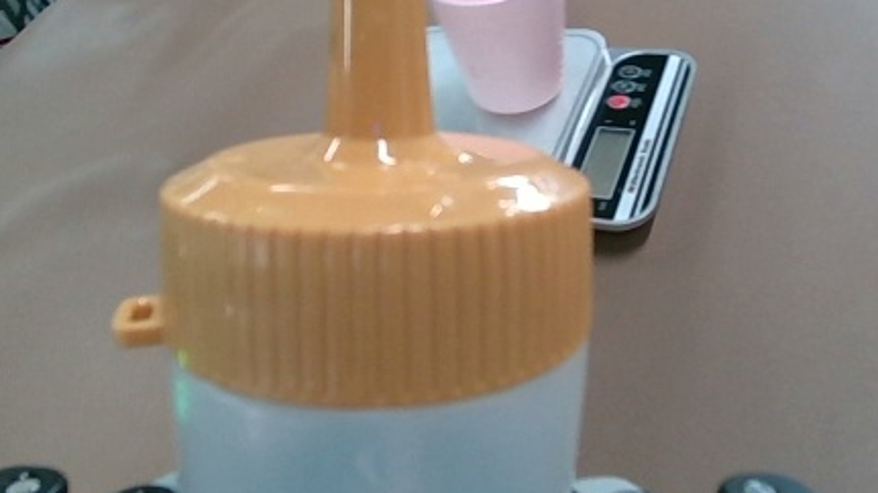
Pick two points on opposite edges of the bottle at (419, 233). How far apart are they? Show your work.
Actual size ≈ 4.5 cm
Endpoints: (163, 233), (589, 233)
Size in pixels = 589 − 163 = 426 px
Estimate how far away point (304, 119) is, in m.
0.57
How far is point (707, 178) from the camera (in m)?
0.43
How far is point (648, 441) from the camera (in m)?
0.33
